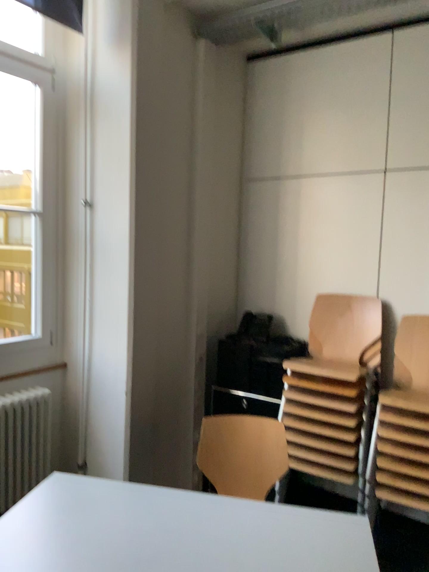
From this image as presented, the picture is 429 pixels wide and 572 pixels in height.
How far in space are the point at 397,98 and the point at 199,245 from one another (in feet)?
4.91

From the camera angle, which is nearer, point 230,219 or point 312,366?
point 312,366

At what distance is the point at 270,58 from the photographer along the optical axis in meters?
3.31

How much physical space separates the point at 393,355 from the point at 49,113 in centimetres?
251

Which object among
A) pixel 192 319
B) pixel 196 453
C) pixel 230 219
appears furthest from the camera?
pixel 230 219

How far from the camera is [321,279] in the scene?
314 centimetres

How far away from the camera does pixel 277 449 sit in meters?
2.31

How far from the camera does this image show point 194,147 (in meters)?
3.05

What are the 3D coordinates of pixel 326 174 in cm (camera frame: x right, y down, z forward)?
(74, -69, 311)

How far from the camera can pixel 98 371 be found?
9.16 ft

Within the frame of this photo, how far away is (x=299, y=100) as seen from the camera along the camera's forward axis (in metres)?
3.20

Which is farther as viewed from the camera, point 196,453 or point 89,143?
point 89,143

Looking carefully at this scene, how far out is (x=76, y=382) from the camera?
2900 millimetres

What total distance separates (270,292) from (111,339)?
1.21 meters

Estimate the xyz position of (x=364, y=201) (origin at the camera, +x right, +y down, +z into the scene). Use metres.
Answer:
(0.94, -0.49, 2.96)

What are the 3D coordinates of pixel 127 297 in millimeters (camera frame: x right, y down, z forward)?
(-477, 96, 2631)

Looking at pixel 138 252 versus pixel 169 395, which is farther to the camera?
pixel 169 395

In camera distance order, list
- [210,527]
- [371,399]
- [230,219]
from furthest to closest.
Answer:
[230,219] → [371,399] → [210,527]

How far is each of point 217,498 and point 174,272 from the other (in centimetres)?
148

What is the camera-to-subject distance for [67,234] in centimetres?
283

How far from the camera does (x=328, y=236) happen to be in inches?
122

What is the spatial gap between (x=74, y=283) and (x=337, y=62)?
85.2 inches

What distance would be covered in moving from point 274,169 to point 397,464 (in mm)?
2005
